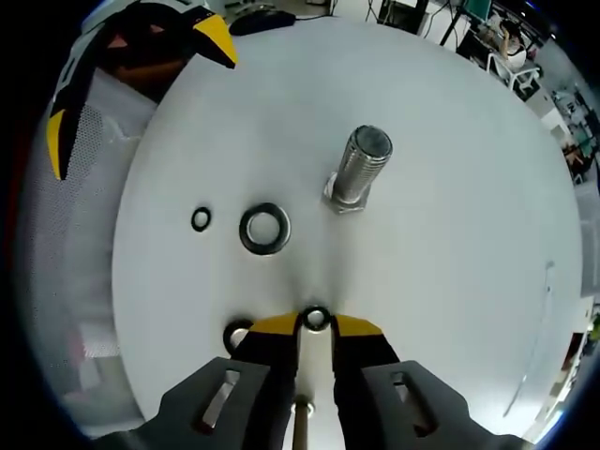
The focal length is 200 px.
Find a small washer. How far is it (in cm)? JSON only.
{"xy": [265, 208], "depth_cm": 13.2}
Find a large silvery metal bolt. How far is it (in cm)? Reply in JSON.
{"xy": [367, 154], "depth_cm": 7.1}
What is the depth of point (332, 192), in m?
0.125
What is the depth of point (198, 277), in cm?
12.5
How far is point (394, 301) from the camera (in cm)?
12.1
